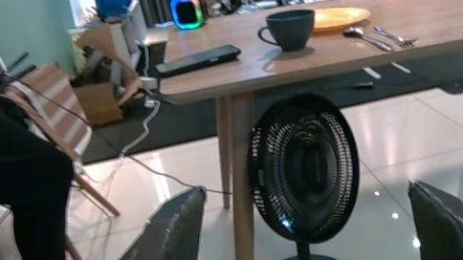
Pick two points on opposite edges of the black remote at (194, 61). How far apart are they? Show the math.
Real span ≈ 14.5 cm
Endpoints: (159, 71), (238, 49)
Span in pixels = √((238 − 159)² + (71 − 49)²) = 82 px
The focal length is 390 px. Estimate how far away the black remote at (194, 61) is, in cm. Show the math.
Depth = focal length × real span ÷ span in pixels = 390 × 14.5 ÷ 82 = 69.0 cm
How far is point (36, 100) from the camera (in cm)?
99.6
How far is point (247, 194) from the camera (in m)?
0.759
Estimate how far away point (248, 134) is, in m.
0.725
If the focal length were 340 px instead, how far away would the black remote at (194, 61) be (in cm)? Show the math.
Depth = focal length × real span ÷ span in pixels = 340 × 14.5 ÷ 82 = 60.1 cm
